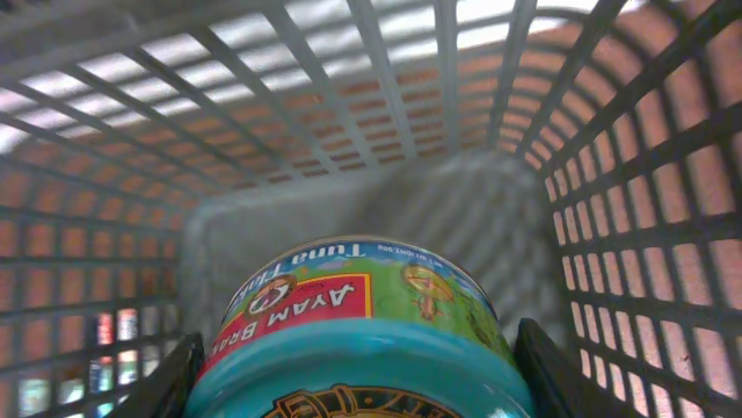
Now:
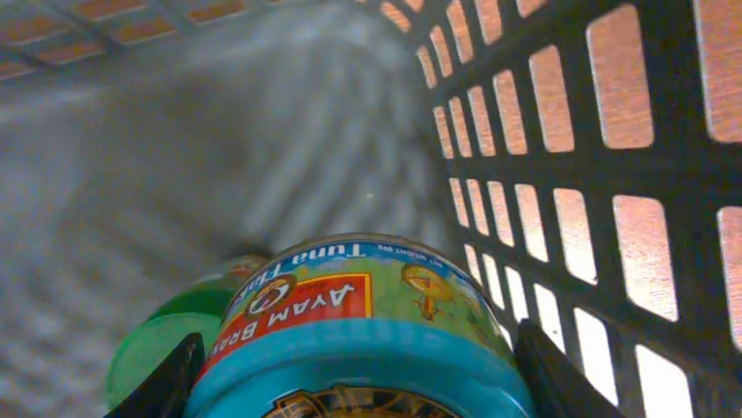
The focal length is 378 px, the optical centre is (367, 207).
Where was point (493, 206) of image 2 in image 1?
[592, 271]
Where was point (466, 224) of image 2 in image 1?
[573, 288]
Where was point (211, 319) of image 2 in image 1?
hidden
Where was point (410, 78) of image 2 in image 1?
[539, 196]
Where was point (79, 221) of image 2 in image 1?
hidden
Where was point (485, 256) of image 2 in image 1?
[587, 308]
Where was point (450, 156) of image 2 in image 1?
[563, 243]
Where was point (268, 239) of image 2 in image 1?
hidden
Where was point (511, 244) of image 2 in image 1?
[604, 293]
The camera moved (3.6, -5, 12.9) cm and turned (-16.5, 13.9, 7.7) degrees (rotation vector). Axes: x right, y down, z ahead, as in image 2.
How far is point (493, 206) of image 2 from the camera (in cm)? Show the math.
Same point in image 1: (592, 271)
Lens distortion: small
Without the rotation = (592, 271) rotated by (16.5, -13.9, -7.7) degrees = (481, 138)
Shift in y = 138 - 206 = -68 px
Pixels from centre = 138 - 207 = -69 px
Depth = (focal length · move down - pixels from centre · move ahead) / shift = (378 · (-5) - (-69) · 12.9) / (-68) = (-1890 - (-890.1)) / (-68) = -999.9 / (-68) = 14.7 cm
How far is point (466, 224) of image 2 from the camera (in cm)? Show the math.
Same point in image 1: (573, 288)
Lens distortion: small
Without the rotation = (573, 288) rotated by (16.5, -13.9, -7.7) degrees = (465, 156)
Shift in y = 156 - 224 = -68 px
Pixels from centre = 156 - 207 = -51 px
Depth = (focal length · move down - pixels from centre · move ahead) / shift = (378 · (-5) - (-51) · 12.9) / (-68) = (-1890 - (-657.9)) / (-68) = -1232.1 / (-68) = 18.1 cm
